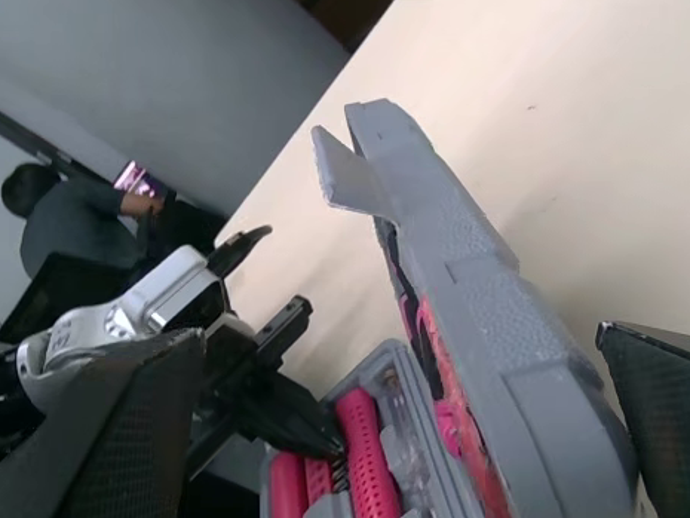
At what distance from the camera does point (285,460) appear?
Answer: 30.8 centimetres.
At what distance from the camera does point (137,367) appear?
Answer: 7.3 centimetres.
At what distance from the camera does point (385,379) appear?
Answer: 29.5 centimetres.
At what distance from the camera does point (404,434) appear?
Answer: 26.8 centimetres.
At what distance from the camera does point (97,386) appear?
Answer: 6.9 centimetres.
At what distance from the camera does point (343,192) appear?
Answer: 14.9 centimetres.
